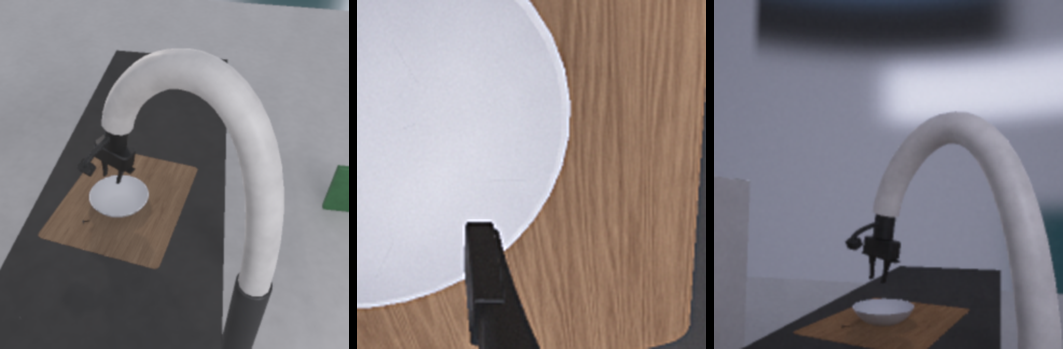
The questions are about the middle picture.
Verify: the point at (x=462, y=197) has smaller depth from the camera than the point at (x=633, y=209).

yes

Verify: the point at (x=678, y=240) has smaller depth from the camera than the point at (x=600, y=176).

no

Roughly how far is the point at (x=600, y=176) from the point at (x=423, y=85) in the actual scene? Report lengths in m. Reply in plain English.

From the point at (x=600, y=176) to the point at (x=423, y=85) it is 0.114 metres.

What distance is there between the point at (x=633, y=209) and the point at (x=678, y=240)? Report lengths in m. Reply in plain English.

The estimated distance from the point at (x=678, y=240) to the point at (x=633, y=209) is 0.043 metres.

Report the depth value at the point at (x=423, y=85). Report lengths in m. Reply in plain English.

From where the picture was taken, the point at (x=423, y=85) is about 0.218 metres away.

